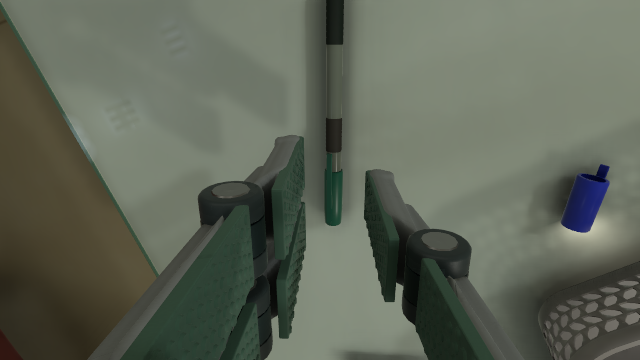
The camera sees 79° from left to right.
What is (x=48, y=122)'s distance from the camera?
67.2 centimetres

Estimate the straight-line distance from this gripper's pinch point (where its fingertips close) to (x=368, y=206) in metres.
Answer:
0.019

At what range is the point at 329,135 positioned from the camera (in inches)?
8.93

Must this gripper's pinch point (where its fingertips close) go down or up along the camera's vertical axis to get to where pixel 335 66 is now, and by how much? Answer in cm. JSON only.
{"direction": "up", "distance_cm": 7.7}

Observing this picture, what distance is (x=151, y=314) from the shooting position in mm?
69

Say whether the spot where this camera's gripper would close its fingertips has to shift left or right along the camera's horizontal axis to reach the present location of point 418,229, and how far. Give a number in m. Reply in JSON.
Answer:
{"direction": "right", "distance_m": 0.030}

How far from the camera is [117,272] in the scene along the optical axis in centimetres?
77.7

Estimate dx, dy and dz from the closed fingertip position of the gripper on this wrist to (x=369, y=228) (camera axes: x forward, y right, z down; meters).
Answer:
(0.001, 0.016, 0.007)

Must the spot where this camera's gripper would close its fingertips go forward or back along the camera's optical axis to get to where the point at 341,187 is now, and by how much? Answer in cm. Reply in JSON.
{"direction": "forward", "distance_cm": 6.4}

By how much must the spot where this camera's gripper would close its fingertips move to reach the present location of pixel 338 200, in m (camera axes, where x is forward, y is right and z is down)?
(0.065, 0.005, -0.003)

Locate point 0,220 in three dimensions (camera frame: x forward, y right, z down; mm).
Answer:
(743, -607, 77)

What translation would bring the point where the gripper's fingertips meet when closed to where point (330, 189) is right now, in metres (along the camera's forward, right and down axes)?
(0.060, 0.000, -0.010)

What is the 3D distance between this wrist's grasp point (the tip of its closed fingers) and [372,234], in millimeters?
20

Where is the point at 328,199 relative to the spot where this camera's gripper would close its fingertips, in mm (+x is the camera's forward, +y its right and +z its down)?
(63, -2, -3)

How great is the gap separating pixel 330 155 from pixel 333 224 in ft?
0.150

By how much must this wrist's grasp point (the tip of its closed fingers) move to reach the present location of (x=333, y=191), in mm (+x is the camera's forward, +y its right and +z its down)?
(62, 1, -8)

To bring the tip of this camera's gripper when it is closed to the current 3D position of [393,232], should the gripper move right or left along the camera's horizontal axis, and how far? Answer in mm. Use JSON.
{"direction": "right", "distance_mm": 18}

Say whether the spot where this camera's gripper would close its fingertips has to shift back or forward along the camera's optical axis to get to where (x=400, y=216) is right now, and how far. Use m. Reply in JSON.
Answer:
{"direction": "back", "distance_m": 0.033}
